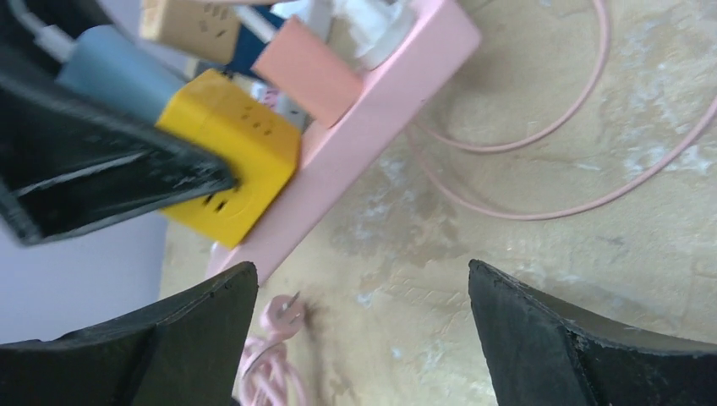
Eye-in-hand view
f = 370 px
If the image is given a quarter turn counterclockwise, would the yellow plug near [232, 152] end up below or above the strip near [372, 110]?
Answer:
Below.
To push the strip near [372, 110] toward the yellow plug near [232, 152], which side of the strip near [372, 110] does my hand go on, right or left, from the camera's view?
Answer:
Right.
